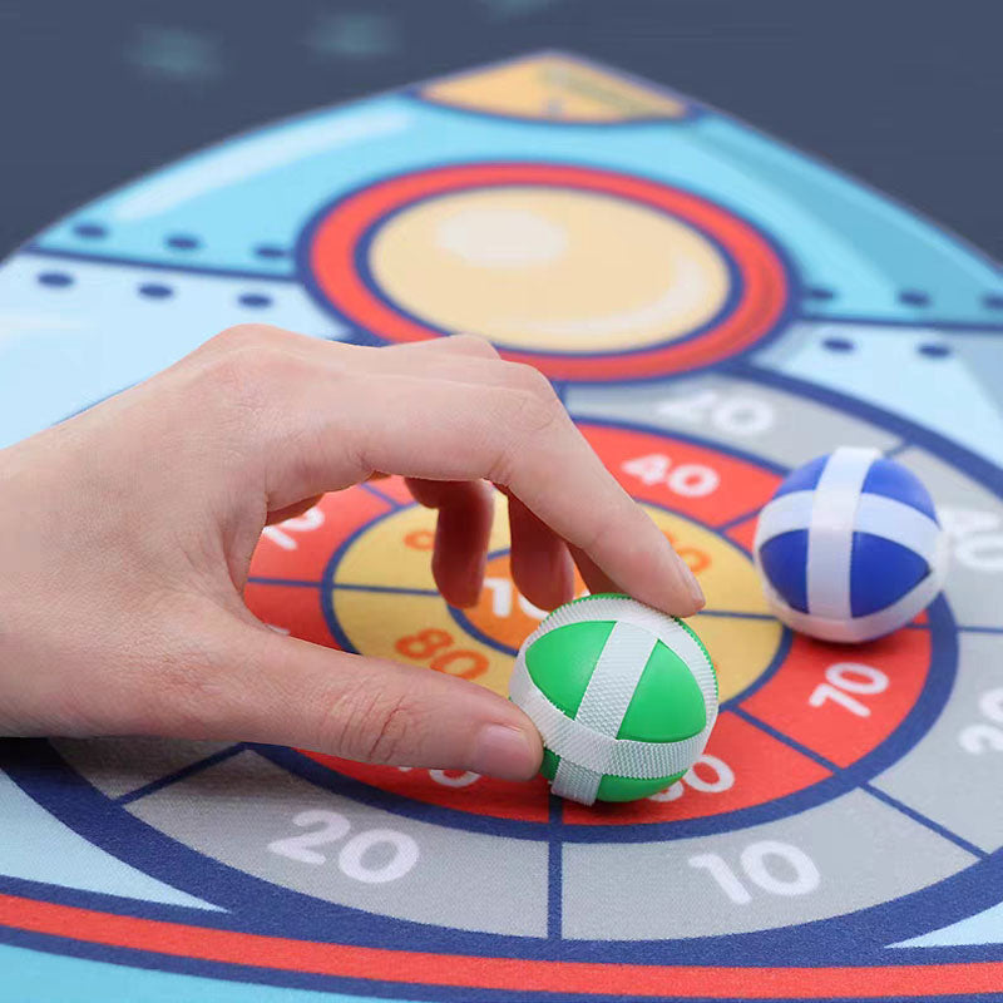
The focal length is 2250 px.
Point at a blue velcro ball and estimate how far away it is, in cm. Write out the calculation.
Position in the image: (850, 547)
Edges: (798, 630), (900, 464)
Size in the image = √((900 − 798)² + (630 − 464)²) = 195 px
True size ≈ 3.7 cm
Depth = focal length × true size / size in the image = 2250 × 3.7 / 195 = 42.7 cm
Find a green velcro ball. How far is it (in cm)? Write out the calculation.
Position in the image: (614, 697)
Edges: (577, 599), (655, 792)
Size in the image = √((655 − 577)² + (792 − 599)²) = 208 px
True size ≈ 3.6 cm
Depth = focal length × true size / size in the image = 2250 × 3.6 / 208 = 38.9 cm
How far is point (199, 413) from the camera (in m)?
0.390
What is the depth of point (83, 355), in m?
0.531
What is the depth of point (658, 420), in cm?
52.1
